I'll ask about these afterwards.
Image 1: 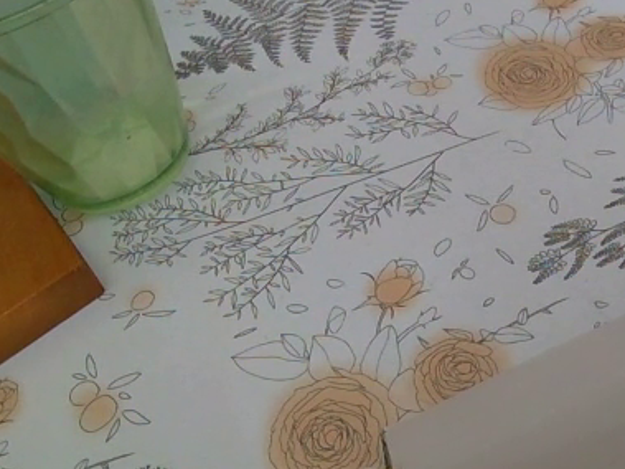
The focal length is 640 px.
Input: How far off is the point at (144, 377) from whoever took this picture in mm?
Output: 218
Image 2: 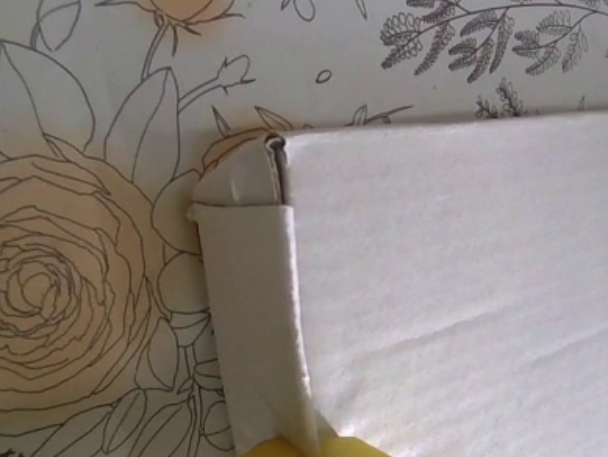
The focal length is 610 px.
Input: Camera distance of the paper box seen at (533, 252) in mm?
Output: 119
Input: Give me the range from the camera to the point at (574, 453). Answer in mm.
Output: 130
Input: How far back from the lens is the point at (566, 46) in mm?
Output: 176
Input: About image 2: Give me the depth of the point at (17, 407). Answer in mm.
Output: 89
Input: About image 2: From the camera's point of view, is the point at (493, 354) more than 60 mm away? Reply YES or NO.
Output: YES.
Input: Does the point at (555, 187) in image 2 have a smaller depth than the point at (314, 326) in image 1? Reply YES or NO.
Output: YES.
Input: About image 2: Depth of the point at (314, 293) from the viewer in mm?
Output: 89
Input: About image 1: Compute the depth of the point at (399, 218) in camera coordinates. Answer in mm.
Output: 235
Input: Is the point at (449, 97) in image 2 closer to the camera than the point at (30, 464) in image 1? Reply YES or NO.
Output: YES.
